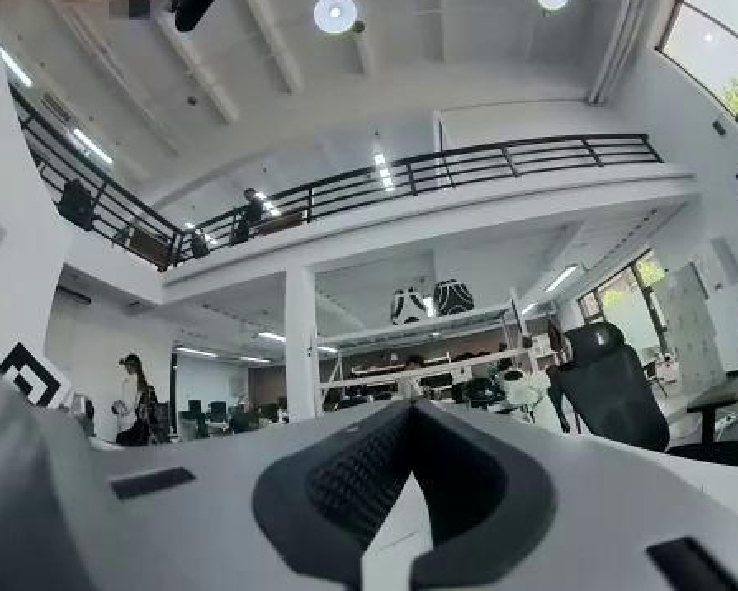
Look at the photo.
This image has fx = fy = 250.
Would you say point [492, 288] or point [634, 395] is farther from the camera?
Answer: Point [492, 288].
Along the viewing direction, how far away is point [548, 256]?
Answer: 322 centimeters.
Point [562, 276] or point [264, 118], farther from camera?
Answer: Point [264, 118].
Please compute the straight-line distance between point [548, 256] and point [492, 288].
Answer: 124 centimeters.
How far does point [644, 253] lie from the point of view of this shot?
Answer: 272 centimeters.
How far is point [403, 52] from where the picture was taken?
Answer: 332 centimeters.
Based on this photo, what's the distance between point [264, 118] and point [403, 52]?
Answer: 290 centimeters.
